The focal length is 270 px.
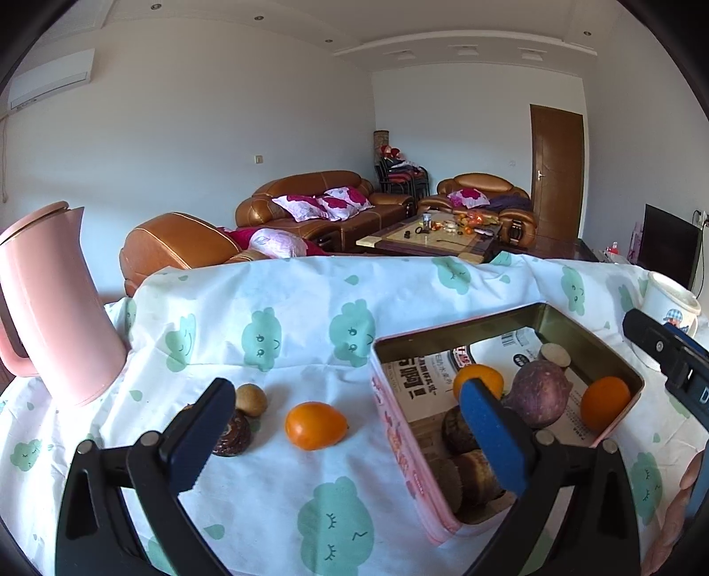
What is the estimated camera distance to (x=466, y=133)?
3273 millimetres

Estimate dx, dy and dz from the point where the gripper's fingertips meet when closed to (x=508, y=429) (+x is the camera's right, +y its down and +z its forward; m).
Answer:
(0.051, 0.005, -0.063)

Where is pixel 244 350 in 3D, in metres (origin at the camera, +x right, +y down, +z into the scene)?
(-0.103, 0.047, 0.257)

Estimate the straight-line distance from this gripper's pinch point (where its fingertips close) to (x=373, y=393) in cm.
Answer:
7.2

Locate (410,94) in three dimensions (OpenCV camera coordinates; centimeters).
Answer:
(104.3, -342.4, 338.4)

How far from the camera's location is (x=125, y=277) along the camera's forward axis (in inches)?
56.36

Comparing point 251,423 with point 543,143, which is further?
point 543,143

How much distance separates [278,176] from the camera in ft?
8.898

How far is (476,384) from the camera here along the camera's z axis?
9.6 centimetres

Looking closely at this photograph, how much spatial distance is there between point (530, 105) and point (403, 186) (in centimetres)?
255.6

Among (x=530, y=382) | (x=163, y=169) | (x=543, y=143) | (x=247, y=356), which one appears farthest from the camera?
(x=543, y=143)

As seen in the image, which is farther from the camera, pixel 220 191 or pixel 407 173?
pixel 407 173

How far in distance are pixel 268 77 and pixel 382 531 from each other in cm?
342.2

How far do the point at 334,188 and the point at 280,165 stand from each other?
0.688 m

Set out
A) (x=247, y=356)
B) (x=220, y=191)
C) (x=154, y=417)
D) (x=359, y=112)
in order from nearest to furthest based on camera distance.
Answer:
(x=154, y=417), (x=247, y=356), (x=220, y=191), (x=359, y=112)

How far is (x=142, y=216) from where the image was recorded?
1640 millimetres

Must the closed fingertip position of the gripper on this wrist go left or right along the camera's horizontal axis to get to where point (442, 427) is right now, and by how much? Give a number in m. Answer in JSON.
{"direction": "right", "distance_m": 0.065}

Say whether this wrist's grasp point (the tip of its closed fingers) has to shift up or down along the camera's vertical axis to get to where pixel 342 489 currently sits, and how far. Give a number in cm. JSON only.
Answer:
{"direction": "down", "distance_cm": 7.9}

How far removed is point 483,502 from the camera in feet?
0.341

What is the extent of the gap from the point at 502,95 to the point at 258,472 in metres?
4.751

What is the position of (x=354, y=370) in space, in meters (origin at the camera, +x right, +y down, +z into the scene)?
(0.007, 0.059, 0.235)

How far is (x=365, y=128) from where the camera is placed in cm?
374.5

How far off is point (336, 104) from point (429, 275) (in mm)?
3984

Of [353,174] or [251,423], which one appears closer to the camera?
[251,423]

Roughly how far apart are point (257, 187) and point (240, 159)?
1.192 feet

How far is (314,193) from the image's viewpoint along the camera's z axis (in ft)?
9.067

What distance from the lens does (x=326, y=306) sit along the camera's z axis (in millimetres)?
267
